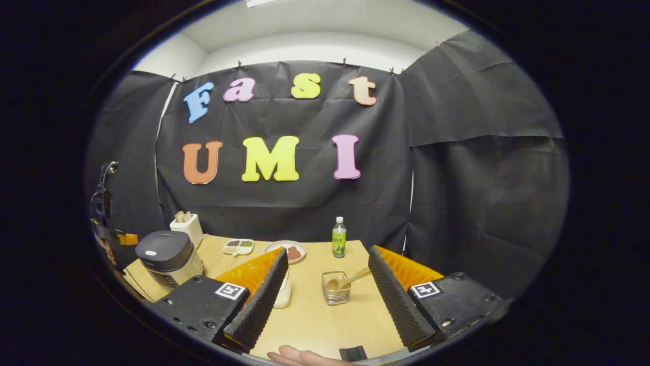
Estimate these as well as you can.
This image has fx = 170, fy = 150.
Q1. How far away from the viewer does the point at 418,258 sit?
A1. 34.0 inches

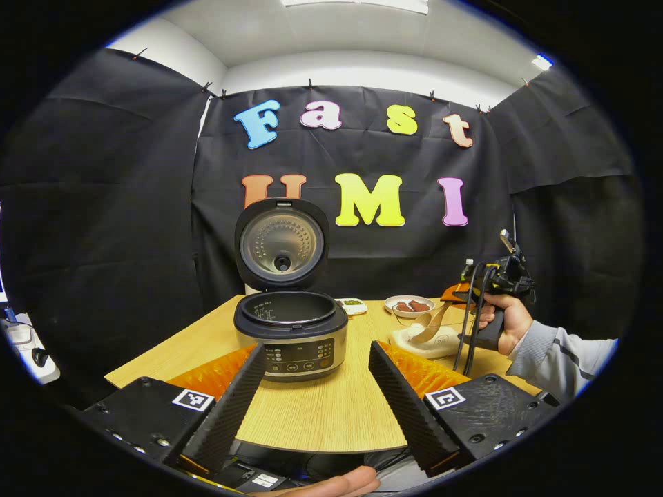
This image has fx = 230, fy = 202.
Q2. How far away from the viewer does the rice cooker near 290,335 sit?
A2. 12.8 inches

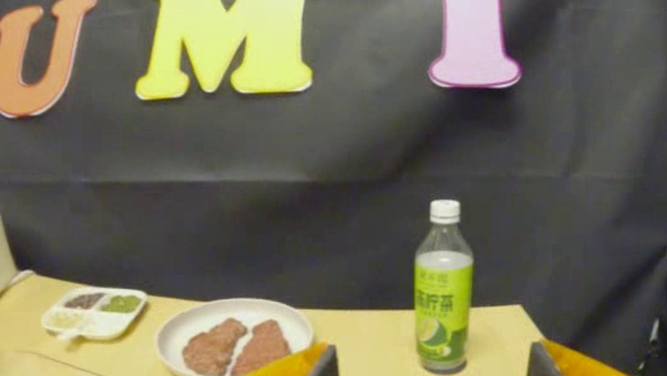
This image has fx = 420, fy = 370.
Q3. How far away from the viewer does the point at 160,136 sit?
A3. 28.1 inches

